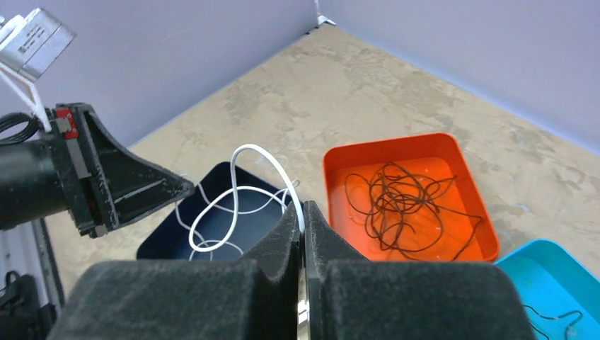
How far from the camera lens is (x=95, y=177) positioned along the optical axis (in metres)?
0.226

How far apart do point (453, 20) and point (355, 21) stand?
0.787 feet

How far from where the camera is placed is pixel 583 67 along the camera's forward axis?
0.390 meters

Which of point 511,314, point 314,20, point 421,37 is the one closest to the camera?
point 511,314

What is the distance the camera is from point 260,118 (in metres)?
0.587

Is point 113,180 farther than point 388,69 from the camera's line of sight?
No

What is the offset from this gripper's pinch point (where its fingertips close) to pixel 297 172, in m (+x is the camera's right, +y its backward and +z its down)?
(-0.012, -0.351, -0.019)

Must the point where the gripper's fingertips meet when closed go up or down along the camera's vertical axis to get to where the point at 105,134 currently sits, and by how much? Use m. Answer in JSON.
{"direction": "up", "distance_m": 0.046}

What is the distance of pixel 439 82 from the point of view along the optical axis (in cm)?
55.8

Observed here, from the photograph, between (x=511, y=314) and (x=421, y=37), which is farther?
(x=421, y=37)

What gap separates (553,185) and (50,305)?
0.732 m

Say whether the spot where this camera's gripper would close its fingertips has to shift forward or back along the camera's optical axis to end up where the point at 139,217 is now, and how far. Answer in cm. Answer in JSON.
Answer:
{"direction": "forward", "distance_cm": 11.3}

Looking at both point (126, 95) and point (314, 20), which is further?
point (314, 20)

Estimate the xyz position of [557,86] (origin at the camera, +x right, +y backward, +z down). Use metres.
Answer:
(0.355, -0.429, -0.125)

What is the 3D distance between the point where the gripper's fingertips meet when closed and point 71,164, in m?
0.173

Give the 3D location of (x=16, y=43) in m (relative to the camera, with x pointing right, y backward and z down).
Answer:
(-0.177, -0.186, -0.080)

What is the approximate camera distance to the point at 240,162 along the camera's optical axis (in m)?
0.533

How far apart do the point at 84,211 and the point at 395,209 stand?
0.356 metres

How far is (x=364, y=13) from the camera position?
2.102 feet

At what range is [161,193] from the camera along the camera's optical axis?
281mm

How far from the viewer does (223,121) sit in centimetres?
59.9

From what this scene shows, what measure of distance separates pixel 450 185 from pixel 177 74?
0.555m

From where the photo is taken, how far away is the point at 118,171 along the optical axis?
24.8 centimetres

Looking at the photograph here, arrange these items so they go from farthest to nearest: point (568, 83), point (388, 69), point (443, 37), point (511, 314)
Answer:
1. point (388, 69)
2. point (443, 37)
3. point (568, 83)
4. point (511, 314)

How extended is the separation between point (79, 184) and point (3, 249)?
47.1 cm

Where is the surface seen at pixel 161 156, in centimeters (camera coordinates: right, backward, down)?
(-27.1, -57.5, -3.4)

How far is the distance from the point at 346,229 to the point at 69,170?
31.9 centimetres
